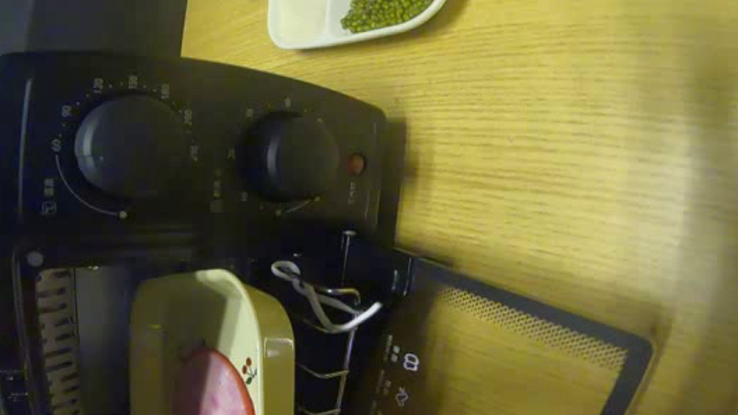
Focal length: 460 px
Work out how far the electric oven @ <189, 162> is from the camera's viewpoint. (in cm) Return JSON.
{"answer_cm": 14.6}
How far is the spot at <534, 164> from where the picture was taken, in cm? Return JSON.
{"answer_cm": 18.4}
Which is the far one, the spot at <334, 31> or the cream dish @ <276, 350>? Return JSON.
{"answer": "spot at <334, 31>"}
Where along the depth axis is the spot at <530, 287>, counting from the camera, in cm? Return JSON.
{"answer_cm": 18.3}
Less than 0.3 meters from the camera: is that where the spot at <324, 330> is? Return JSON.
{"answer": true}
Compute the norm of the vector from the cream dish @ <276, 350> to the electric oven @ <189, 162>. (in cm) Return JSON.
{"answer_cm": 7.7}
